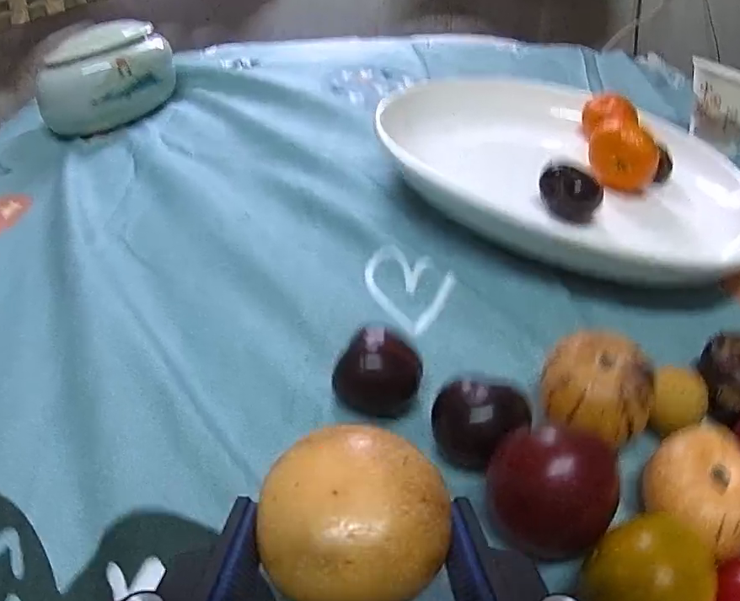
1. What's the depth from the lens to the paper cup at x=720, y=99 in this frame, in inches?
14.3 inches
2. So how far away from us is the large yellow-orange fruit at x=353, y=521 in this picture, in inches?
3.8 inches
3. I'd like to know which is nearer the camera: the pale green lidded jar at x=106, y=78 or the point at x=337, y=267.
The point at x=337, y=267
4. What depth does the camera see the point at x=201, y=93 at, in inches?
17.5 inches
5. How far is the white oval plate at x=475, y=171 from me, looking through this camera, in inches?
12.1 inches
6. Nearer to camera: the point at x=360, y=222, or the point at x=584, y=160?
The point at x=360, y=222
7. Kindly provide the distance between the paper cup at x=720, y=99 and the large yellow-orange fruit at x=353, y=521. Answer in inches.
18.8 inches
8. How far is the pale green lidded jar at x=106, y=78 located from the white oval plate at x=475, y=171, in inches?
12.4 inches
